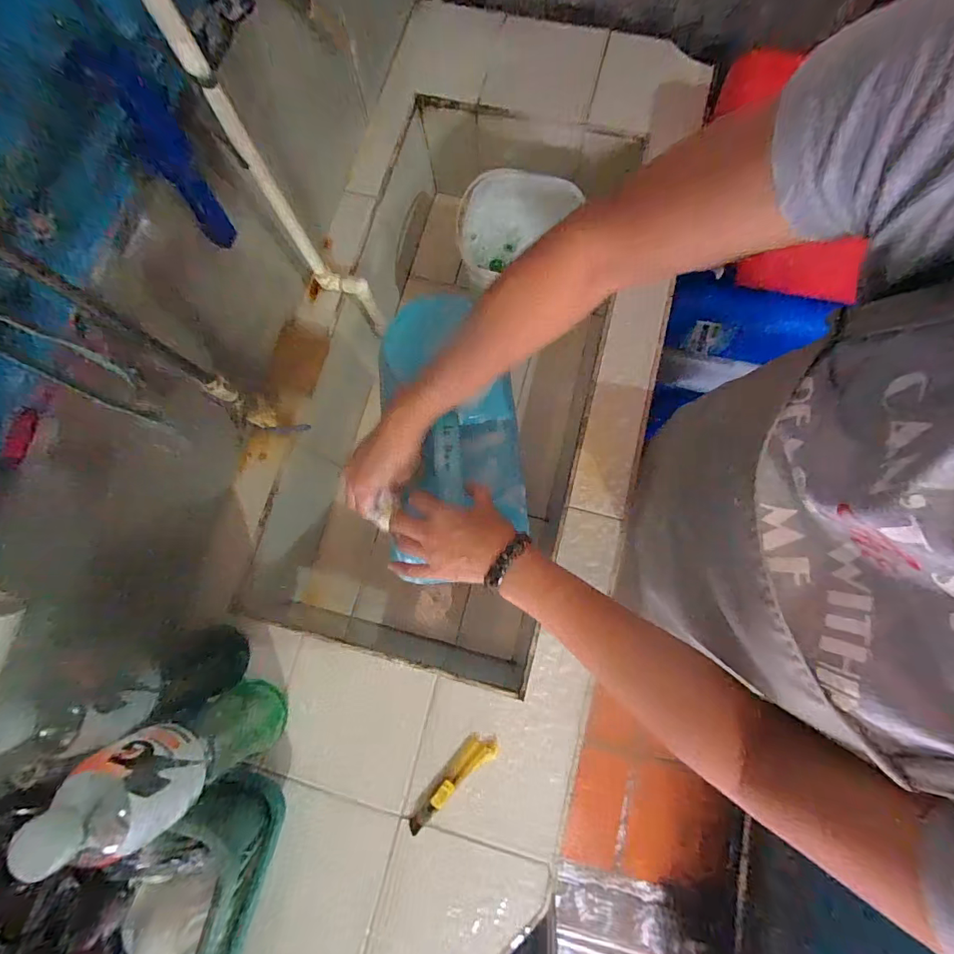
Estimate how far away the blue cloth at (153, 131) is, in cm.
44.3
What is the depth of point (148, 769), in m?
0.43
